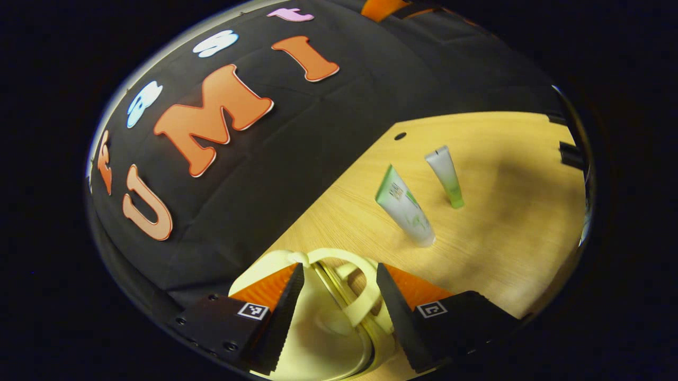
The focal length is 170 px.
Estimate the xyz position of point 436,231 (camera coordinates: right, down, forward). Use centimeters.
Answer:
(17.1, 7.6, 25.6)

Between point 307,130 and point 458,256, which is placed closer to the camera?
point 458,256

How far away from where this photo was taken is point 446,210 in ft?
0.887

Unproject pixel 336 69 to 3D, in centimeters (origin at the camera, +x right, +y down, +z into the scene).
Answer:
(-1.1, -55.0, 49.6)

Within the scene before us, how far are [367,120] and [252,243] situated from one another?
75.8 centimetres

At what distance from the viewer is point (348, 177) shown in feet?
2.140

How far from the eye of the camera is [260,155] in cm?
53.8

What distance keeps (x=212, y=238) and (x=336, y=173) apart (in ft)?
1.949

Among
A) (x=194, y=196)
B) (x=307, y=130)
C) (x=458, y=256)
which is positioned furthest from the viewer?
(x=307, y=130)

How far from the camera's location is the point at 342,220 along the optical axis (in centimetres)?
47.1

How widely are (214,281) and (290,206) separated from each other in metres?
0.555

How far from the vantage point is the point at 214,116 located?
1.282ft

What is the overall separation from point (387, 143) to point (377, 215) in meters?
0.399

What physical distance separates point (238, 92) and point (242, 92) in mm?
16

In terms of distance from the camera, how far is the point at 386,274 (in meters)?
0.117

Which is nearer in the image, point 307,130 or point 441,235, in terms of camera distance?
point 441,235

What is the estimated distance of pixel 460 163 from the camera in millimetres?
322

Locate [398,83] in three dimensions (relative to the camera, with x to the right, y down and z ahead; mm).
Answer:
(236, -496, 513)

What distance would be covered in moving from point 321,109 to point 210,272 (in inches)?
36.09

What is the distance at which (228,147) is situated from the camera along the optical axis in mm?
468

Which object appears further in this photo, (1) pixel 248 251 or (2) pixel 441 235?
(1) pixel 248 251

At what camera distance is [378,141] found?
0.722m

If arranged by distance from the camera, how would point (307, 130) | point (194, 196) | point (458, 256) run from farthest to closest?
point (307, 130), point (194, 196), point (458, 256)
